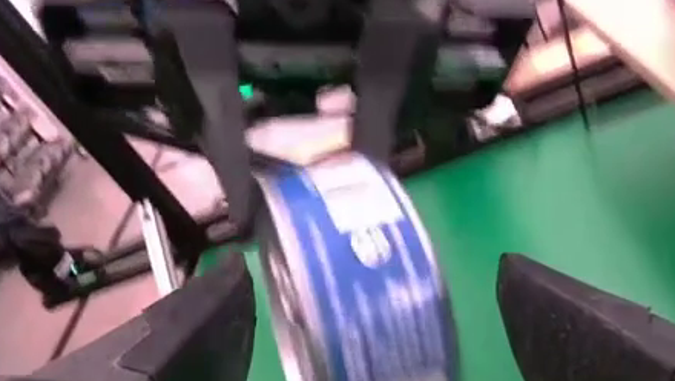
- What's the depth of the point at 131,263 in this frame? Round it.
- 71cm
- distance from camera to the round blue-labelled seafood tin @ 358,298? Round it.
- 11cm
- What's the camera's distance to the point at 519,180? Round it.
- 51cm
